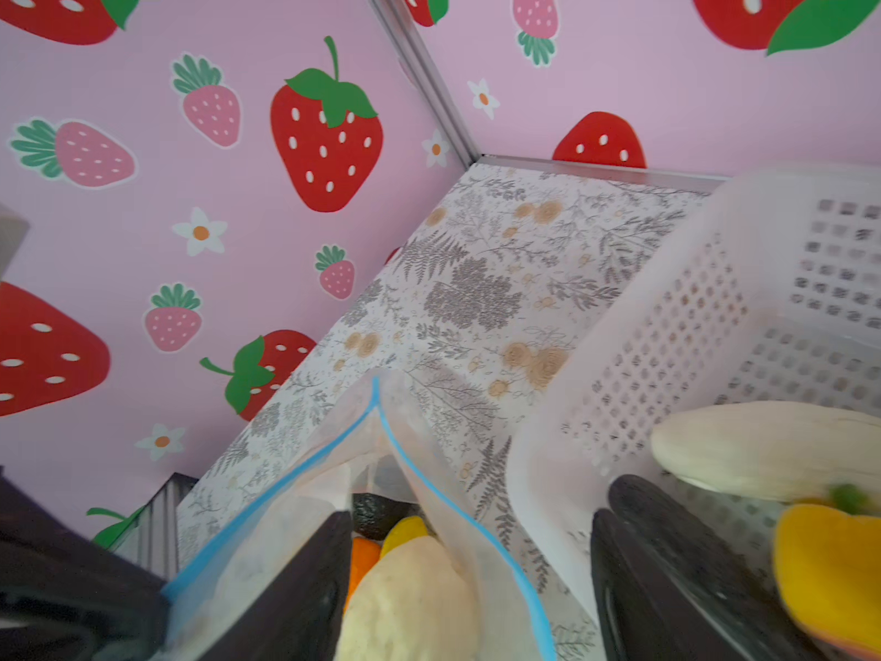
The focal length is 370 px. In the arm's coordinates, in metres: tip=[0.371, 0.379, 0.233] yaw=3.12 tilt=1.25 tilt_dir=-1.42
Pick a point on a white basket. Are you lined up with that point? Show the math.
White basket: at (824, 290)
Going straight down, the gripper lands at: (583, 598)
Error right in the image ≈ 0.187 m
Error up in the image ≈ 0.158 m
Image right, in the arm's axes = (cos(yaw), sin(yaw)) = (cos(3.12), sin(3.12)) = (-1.000, 0.022)
Image up, in the arm's axes = (-sin(yaw), cos(yaw)) = (-0.022, -1.000)
Move = error right × image right + error up × image up = 0.187 × (-1.000, 0.022) + 0.158 × (-0.022, -1.000) = (-0.190, -0.154) m
Goal = tip + move = (0.371, 0.379) + (-0.190, -0.154) = (0.181, 0.225) m
Length of the move = √((-0.190)² + (-0.154)²) = 0.245 m
Lined up (within 0.02 m)? 0.245 ≥ 0.02, so no
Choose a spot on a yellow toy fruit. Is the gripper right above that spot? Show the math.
Yellow toy fruit: at (868, 576)
Going straight down, the gripper lands at: (583, 598)
Error right in the image ≈ 0.116 m
Error up in the image ≈ 0.004 m
Image right, in the arm's axes = (cos(yaw), sin(yaw)) = (cos(3.12), sin(3.12)) = (-1.000, 0.022)
Image up, in the arm's axes = (-sin(yaw), cos(yaw)) = (-0.022, -1.000)
Move = error right × image right + error up × image up = 0.116 × (-1.000, 0.022) + 0.004 × (-0.022, -1.000) = (-0.116, -0.001) m
Goal = tip + move = (0.371, 0.379) + (-0.116, -0.001) = (0.255, 0.378) m
Length of the move = √((-0.116)² + (-0.001)²) = 0.116 m
Lined up (within 0.02 m)? 0.116 ≥ 0.02, so no
